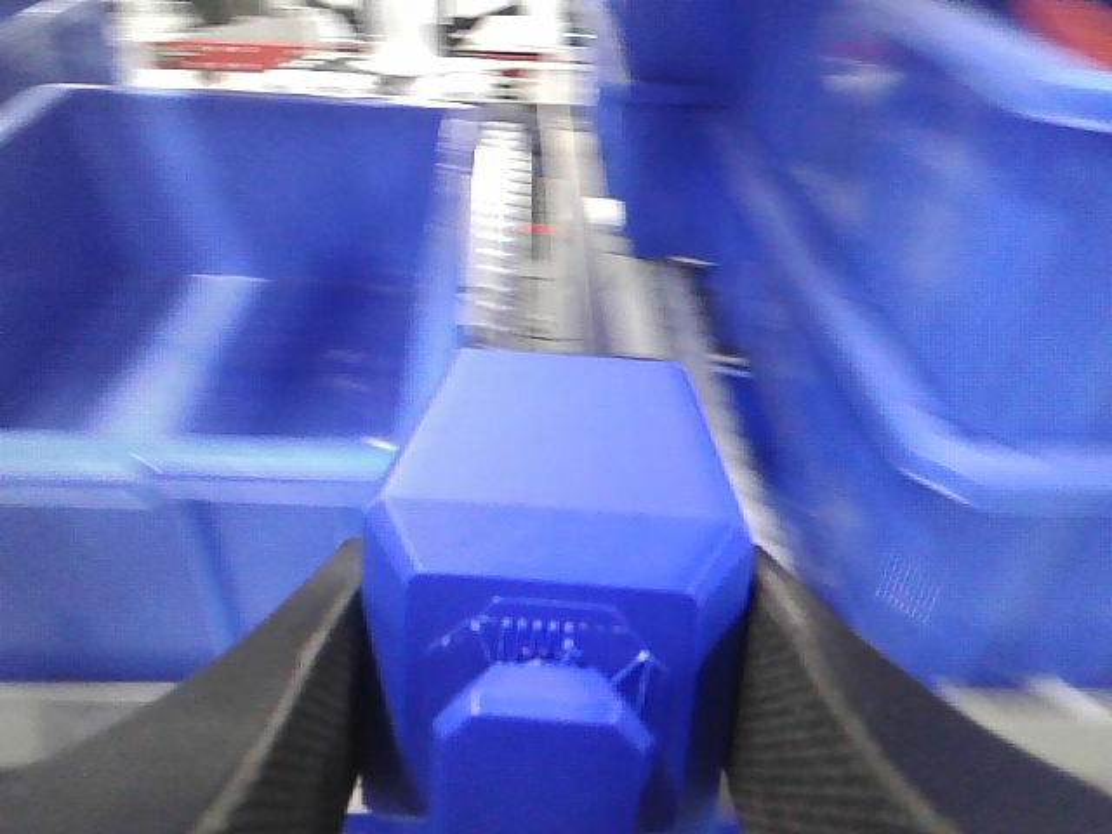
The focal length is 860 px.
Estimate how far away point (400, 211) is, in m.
0.756
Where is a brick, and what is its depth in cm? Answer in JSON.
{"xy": [546, 452], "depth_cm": 11.5}
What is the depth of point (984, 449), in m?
0.377
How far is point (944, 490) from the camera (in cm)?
37.9
